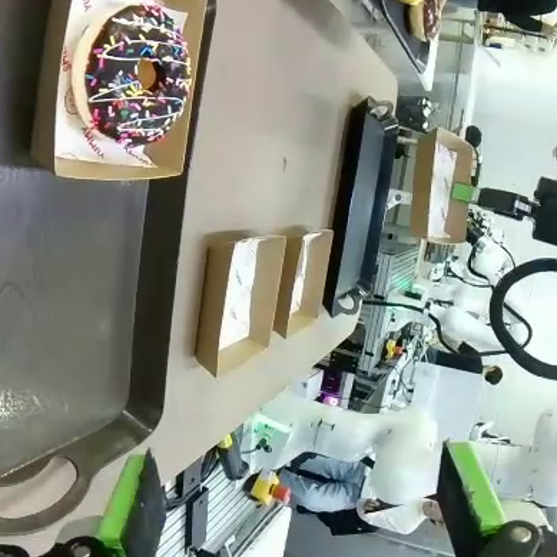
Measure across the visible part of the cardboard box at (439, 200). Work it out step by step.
Real size ~ 14.2 cm
Opposite edges: (435, 241), (447, 131)
Apparent size = sqrt((447 - 435)**2 + (241 - 131)**2) = 111 px
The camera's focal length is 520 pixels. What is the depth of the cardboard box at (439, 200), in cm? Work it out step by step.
Distance = focal length * real size / apparent size = 520 * 14.2 / 111 = 66.5 cm
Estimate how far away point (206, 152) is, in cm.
46.6
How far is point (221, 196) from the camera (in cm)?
50.9
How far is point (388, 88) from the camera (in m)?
1.01
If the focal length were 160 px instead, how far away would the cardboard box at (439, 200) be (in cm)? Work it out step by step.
Distance = focal length * real size / apparent size = 160 * 14.2 / 111 = 20.5 cm
